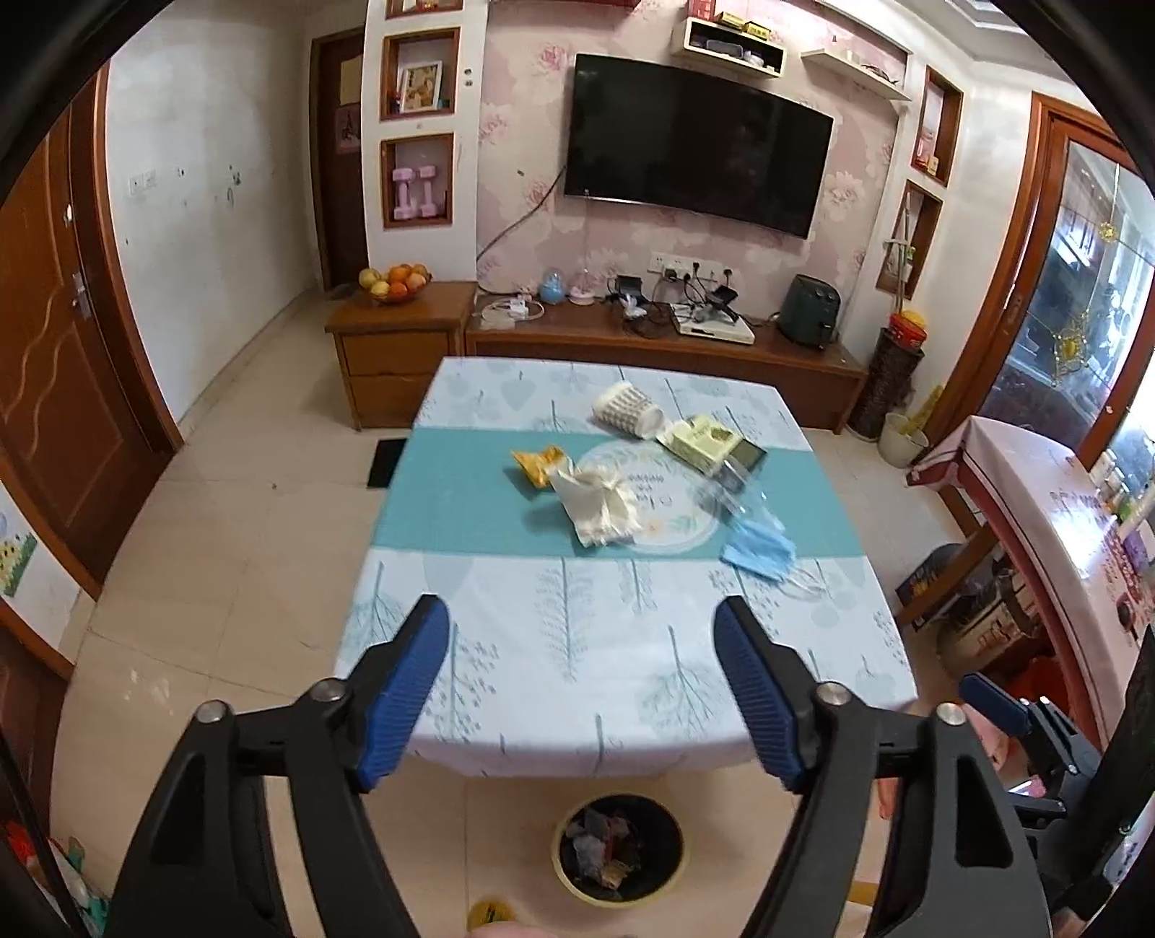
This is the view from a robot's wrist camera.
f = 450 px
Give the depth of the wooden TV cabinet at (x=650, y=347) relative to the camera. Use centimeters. ~160.2 centimeters
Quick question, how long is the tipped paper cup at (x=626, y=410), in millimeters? ~105 millimeters
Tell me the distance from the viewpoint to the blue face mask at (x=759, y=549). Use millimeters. ~513 millimeters
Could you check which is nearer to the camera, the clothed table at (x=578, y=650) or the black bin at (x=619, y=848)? The clothed table
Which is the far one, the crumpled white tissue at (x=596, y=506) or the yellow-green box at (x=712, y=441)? The yellow-green box
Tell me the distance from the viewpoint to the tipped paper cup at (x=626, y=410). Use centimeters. ~65.3 centimeters
